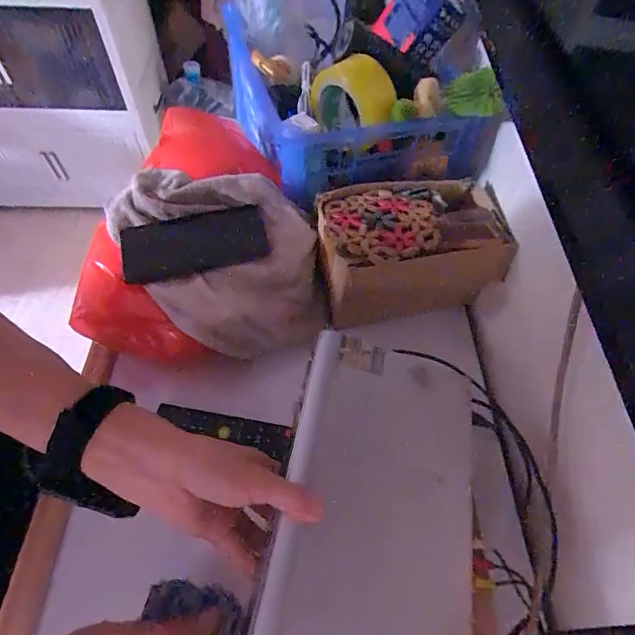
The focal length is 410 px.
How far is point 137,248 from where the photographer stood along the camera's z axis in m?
0.474

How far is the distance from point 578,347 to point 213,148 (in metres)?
0.499

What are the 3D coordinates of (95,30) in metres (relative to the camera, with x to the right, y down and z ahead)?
(-0.666, -0.861, 1.220)

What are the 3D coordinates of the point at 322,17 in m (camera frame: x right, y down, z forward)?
(0.009, -0.528, 0.714)

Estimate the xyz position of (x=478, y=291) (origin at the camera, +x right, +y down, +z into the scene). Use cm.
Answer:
(20.4, -3.3, 51.7)

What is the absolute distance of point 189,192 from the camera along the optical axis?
484 millimetres

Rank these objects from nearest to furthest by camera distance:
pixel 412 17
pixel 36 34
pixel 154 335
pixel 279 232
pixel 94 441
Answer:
pixel 94 441
pixel 154 335
pixel 279 232
pixel 412 17
pixel 36 34

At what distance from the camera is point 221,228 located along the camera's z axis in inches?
19.11

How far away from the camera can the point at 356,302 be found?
48.8 centimetres

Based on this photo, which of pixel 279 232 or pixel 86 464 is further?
pixel 279 232

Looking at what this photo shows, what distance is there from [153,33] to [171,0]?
0.130 m

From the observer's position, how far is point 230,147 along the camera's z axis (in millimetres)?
559

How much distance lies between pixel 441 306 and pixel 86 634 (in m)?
0.475

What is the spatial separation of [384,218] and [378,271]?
0.069 m

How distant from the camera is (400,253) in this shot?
43.2 centimetres

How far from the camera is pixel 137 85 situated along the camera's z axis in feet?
4.846

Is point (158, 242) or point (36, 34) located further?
point (36, 34)

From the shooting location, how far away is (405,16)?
2.016ft

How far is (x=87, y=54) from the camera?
128.6cm

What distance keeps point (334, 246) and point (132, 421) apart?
26.6cm

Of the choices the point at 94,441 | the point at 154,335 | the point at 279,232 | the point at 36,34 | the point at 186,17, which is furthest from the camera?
the point at 186,17

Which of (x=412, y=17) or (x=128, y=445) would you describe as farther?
(x=412, y=17)
